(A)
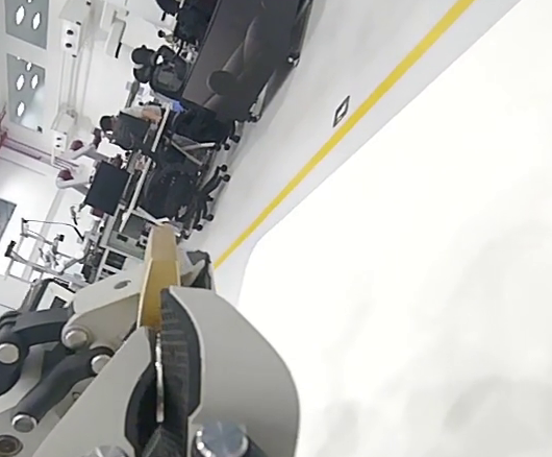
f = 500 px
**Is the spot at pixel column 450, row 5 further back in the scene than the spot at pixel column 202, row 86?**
No.

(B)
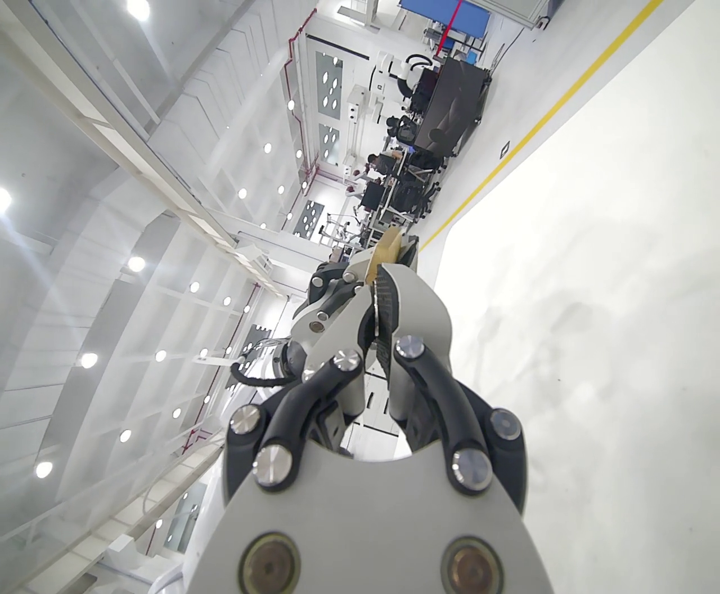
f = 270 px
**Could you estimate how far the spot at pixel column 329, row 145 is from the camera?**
22.1 feet.

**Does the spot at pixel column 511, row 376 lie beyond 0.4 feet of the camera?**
Yes.

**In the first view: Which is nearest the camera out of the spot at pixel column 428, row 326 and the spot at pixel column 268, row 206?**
The spot at pixel column 428, row 326.

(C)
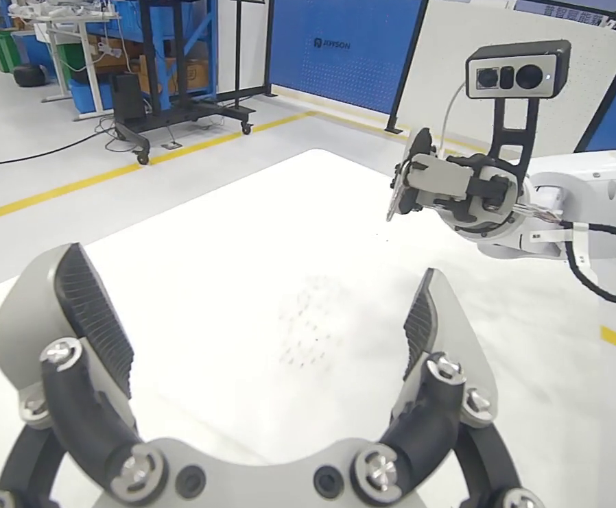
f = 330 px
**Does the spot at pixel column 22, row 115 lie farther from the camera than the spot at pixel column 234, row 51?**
No.

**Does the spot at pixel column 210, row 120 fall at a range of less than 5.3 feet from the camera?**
No.

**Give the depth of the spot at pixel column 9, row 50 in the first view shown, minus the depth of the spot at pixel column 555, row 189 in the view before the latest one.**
20.1 feet.

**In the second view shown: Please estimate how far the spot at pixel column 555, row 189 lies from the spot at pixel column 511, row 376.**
0.7 feet.

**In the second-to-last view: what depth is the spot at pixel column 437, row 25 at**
15.3 feet.

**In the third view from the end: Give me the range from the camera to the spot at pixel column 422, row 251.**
1.1 feet.

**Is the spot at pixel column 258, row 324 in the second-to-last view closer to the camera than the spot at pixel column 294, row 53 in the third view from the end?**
No.

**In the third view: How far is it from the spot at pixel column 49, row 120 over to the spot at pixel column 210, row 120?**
4.3 feet.

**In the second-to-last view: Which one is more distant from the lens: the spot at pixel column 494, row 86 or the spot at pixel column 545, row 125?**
The spot at pixel column 494, row 86.

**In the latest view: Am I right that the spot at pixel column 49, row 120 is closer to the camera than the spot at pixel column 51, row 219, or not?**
No.

